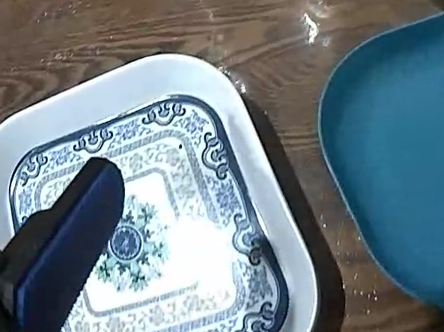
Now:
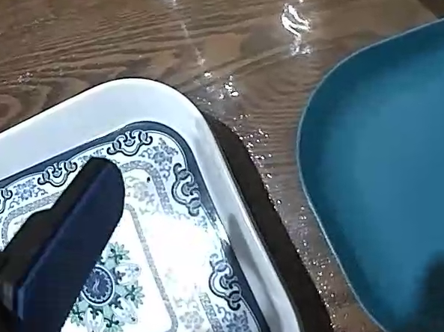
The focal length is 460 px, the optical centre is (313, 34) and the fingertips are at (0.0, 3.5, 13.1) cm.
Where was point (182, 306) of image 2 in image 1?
[205, 262]
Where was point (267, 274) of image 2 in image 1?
[287, 233]
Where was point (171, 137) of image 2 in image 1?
[202, 109]
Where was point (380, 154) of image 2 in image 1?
[391, 131]
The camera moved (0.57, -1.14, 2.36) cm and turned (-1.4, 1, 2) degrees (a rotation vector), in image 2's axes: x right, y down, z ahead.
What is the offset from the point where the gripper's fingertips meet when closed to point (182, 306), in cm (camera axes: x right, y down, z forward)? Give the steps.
Match in image 1: (205, 262)
Lens distortion: too large to triangulate
Estimated depth ≈ 14.5 cm
Right of the camera ≈ -4.9 cm
Down from the camera ≈ 10.2 cm
Offset = (right, down, depth) − fingertips = (-4.9, 10.2, 14.5) − (0.0, 3.5, 13.1) = (-4.9, 6.7, 1.4) cm
If I closed now, would that point be between the fingertips? no
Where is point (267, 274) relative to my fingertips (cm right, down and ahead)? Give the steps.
Match in image 1: (287, 233)
Lens distortion: too large to triangulate
Estimated depth ≈ 13.5 cm
Right of the camera ≈ -1.5 cm
Down from the camera ≈ 7.8 cm
Offset = (right, down, depth) − fingertips = (-1.5, 7.8, 13.5) − (0.0, 3.5, 13.1) = (-1.5, 4.3, 0.4) cm
If I closed now, would that point be between the fingertips? no
